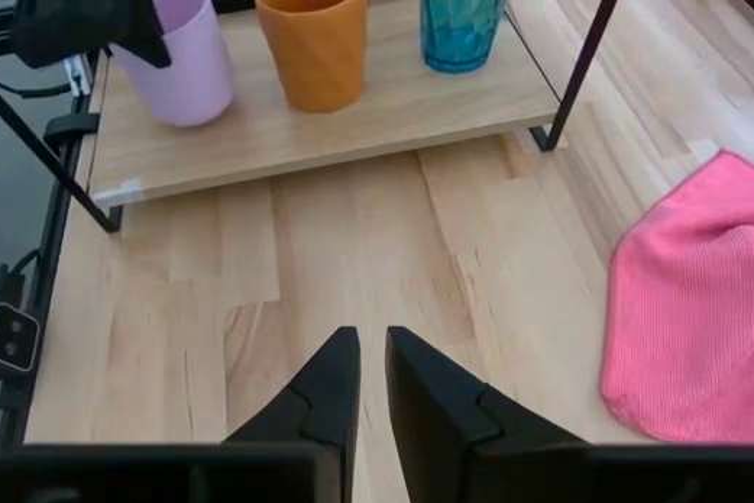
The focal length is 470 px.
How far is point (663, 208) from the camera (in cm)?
36.9
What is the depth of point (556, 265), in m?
0.363
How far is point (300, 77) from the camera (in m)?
0.374
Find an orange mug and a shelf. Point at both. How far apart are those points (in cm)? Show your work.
Orange mug: pixel (311, 51), depth: about 34.8 cm
Shelf: pixel (352, 122), depth: about 40.1 cm
Offset across the image: about 4.9 cm
Depth offset = 40.1 - 34.8 = 5.3 cm
Straight-line distance = sqrt(offset across the image^2 + depth offset^2) = sqrt(4.9^2 + 5.3^2) = 7.2 cm
